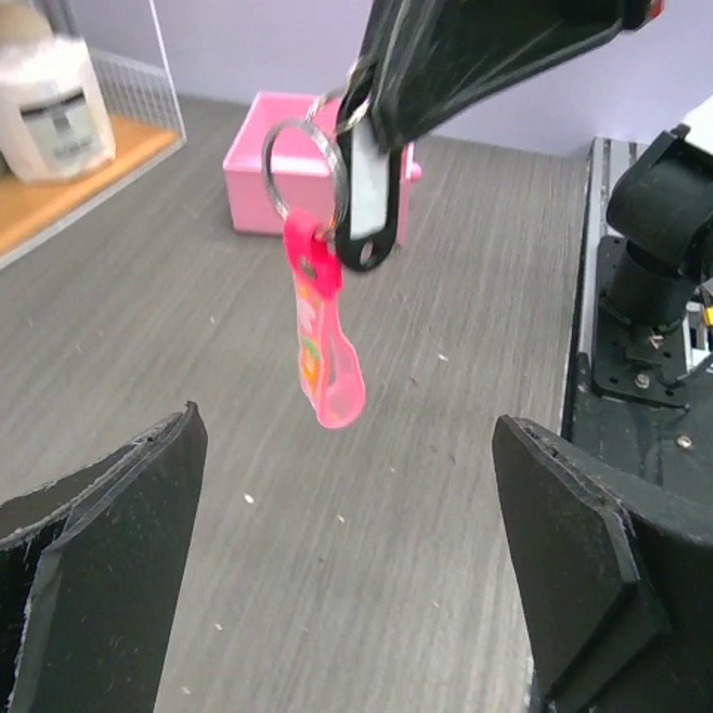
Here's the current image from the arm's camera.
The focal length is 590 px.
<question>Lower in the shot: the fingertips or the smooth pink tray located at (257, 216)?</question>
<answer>the fingertips</answer>
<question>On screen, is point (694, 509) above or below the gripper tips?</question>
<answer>below</answer>
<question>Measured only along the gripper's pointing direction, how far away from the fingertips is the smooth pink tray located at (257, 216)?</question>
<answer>37.2 cm</answer>
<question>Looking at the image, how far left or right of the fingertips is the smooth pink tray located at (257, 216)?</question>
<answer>9.6 cm left</answer>
